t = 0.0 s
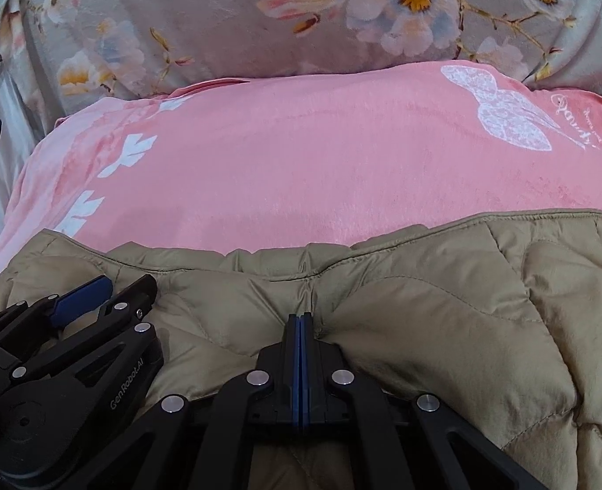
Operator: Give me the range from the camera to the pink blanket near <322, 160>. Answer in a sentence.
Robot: From the lens, the pink blanket near <322, 160> is about 24.8cm away.
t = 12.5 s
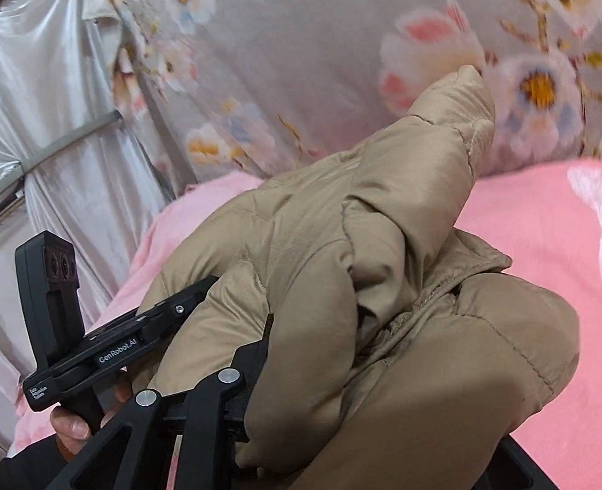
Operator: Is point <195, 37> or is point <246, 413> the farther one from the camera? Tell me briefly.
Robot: For point <195, 37> versus point <246, 413>, the deeper object is point <195, 37>.
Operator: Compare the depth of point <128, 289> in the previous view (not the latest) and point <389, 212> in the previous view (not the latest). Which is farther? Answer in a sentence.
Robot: Between point <128, 289> in the previous view (not the latest) and point <389, 212> in the previous view (not the latest), the one lying at greater depth is point <389, 212> in the previous view (not the latest).
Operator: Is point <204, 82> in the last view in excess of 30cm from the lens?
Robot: Yes.
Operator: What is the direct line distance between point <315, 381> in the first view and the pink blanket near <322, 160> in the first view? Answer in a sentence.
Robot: A string stretched from point <315, 381> in the first view to the pink blanket near <322, 160> in the first view would measure 21.1cm.
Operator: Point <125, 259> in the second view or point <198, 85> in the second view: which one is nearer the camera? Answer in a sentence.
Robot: Of point <125, 259> in the second view and point <198, 85> in the second view, the shallower in depth is point <198, 85> in the second view.
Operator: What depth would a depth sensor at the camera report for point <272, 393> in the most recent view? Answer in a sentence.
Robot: From the lens, point <272, 393> in the most recent view is about 6.4cm away.
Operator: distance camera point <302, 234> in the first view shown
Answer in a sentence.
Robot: The photo places point <302, 234> in the first view shown at a depth of 19.1cm.
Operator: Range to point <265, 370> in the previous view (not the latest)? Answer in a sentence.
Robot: The photo places point <265, 370> in the previous view (not the latest) at a depth of 8.0cm.
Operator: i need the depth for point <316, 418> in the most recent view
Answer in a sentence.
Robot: Along the camera's viewing axis, point <316, 418> in the most recent view is 6.4cm out.
